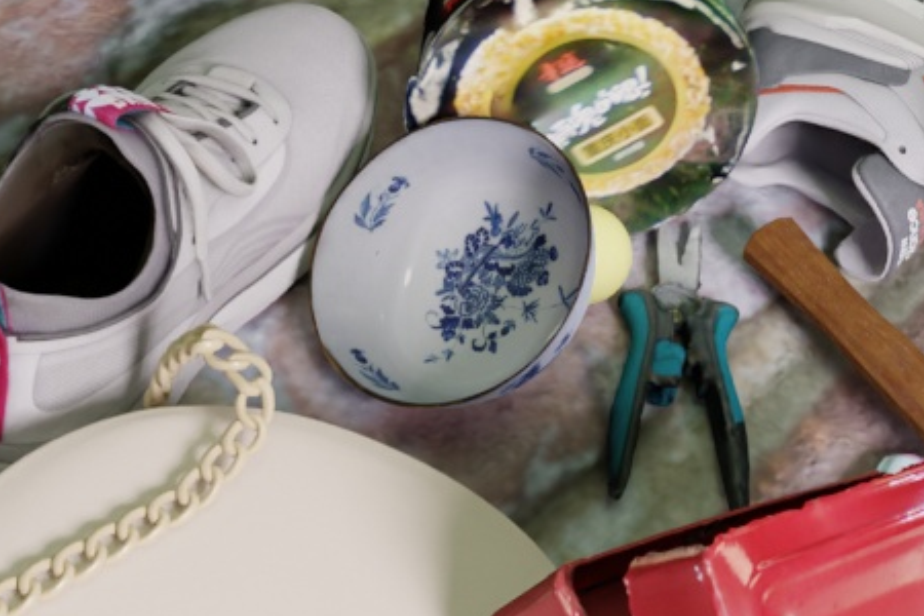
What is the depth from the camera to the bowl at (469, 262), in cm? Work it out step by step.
Edges: (455, 118), (455, 404)
True span across the view ≈ 10.7 cm
Span in the image = 404 - 118 = 286 px
Focal length ≈ 1880 px
Distance from the camera = focal length · true span / span in the image = 1880 · 10.7 / 286 = 70.3 cm
